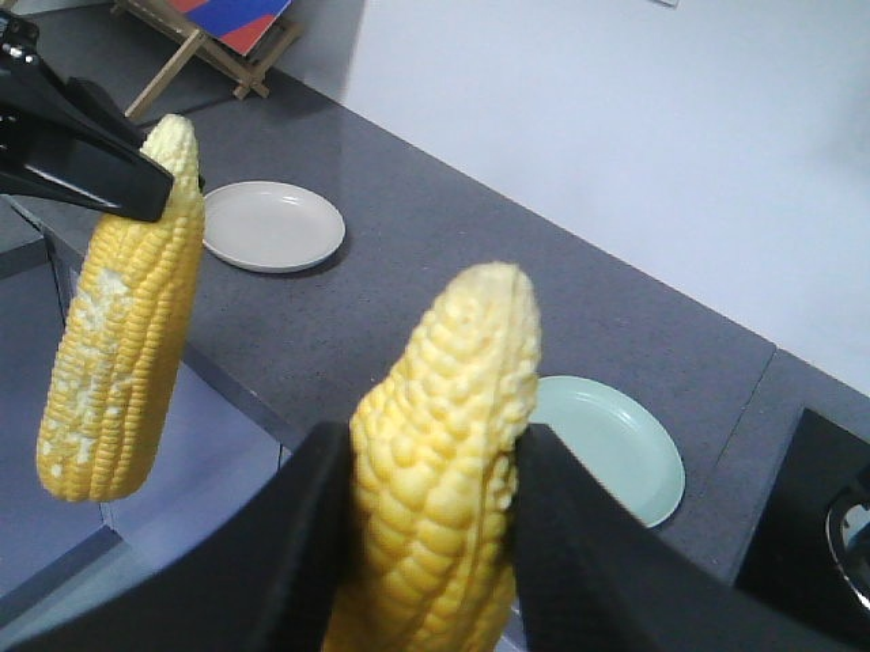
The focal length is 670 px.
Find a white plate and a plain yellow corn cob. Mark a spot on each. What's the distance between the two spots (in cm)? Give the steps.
White plate: at (620, 442), depth ≈ 74.4 cm
Plain yellow corn cob: at (118, 353), depth ≈ 29.2 cm
Gap in the image plane ≈ 36.5 cm
Depth gap = 74.4 - 29.2 = 45.2 cm
Straight-line distance = √(gap in the image plane² + depth gap²) = √(36.5² + 45.2²) = 58.1 cm
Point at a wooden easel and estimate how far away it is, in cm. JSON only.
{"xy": [246, 71], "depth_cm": 110.9}
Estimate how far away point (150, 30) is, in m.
1.298
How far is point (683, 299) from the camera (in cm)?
100.1
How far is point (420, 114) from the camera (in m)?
1.150
